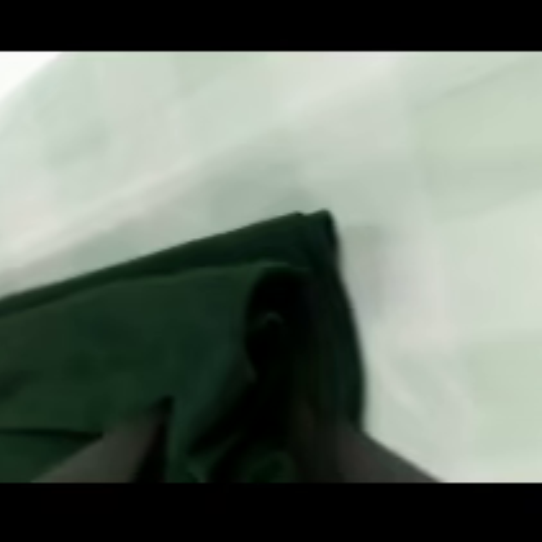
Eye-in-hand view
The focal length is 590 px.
Query: How far is point 142,191 from me, looking through this camera, in mm? No need to be exact. Number only.
Result: 238
Query: How far is point 443,209 from me, looking through this camera, in mm? No need to be exact. Number only.
Result: 189
Query: How far is point 430,211 from me, looking through this camera, in mm? No need to be exact. Number only.
Result: 191
Query: How far is point 39,391 from me, looking through this camera, in mm? No need to be exact. Number only.
Result: 242
Query: How far is point 265,181 from me, looking through this camera, in mm? No need to be exact. Number only.
Result: 214
Query: How far is point 152,422 from me, looking through this camera, in mm? No need to be exact. Number only.
Result: 164
Query: What is the depth value of point 448,430, in mm? No need to be exact. Number only.
Result: 197
